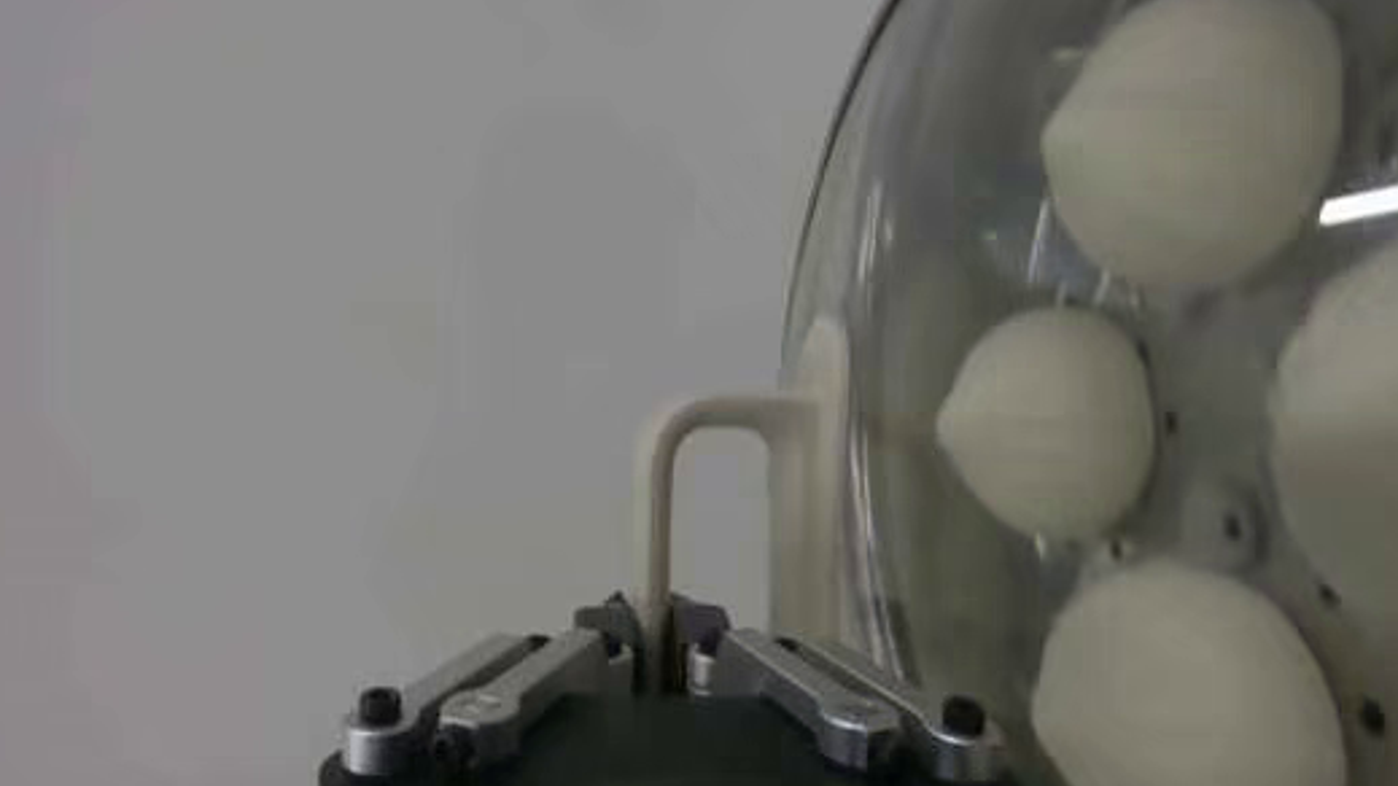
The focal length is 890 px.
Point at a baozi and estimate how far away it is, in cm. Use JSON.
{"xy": [1054, 421], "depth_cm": 26.4}
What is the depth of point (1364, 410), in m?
0.137
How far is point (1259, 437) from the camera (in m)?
0.220
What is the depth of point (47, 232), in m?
0.504
